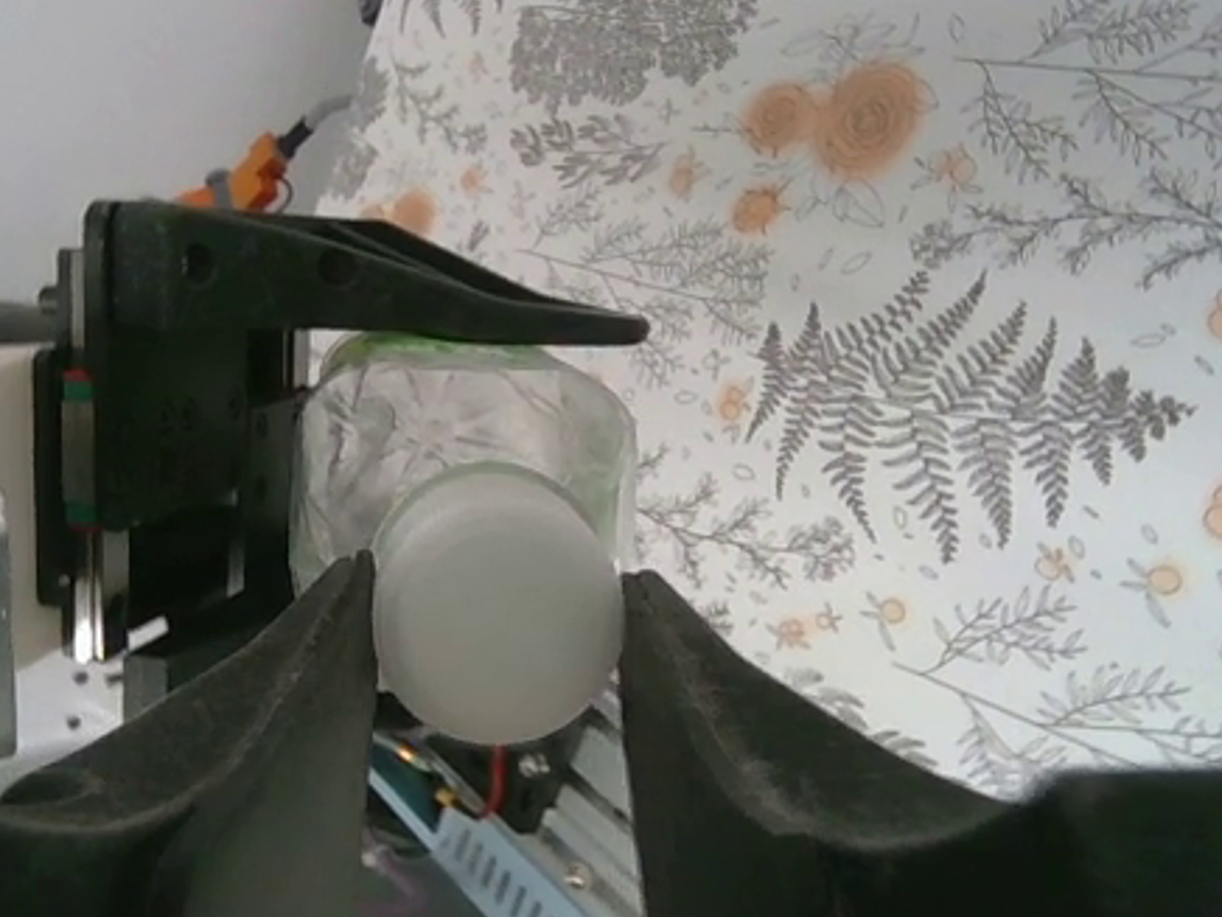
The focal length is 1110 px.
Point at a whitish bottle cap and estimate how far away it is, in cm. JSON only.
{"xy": [497, 581], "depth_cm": 14.4}
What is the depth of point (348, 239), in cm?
25.3
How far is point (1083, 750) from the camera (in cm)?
34.2
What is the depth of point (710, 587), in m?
0.452
